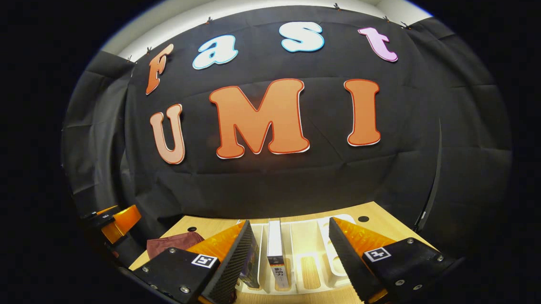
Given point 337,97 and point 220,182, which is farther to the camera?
point 220,182

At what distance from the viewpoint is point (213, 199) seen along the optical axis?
2.247 feet

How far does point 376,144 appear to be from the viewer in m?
0.56

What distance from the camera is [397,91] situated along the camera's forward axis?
18.59 inches

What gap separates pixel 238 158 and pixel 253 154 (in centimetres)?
6.8

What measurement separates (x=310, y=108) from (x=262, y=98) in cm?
18.3

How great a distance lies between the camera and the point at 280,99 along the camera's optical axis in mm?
530

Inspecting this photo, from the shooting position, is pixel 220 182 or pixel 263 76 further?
pixel 220 182

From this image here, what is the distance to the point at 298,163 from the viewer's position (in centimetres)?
60.5

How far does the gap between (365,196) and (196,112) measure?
917 millimetres

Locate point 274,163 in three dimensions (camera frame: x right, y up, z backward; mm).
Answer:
(16, -51, -611)

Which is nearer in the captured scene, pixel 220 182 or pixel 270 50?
pixel 270 50

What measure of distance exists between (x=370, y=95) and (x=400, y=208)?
797 millimetres

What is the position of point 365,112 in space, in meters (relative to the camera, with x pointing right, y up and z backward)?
(0.380, 0.184, -0.515)

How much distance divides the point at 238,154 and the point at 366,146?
538 millimetres

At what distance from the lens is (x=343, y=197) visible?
25.86 inches

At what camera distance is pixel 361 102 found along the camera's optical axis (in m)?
0.50

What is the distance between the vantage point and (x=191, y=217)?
2.441 ft

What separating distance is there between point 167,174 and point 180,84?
500mm

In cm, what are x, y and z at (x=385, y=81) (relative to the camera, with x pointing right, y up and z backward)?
(50.3, 36.7, -46.8)

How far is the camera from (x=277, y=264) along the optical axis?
0.806 feet
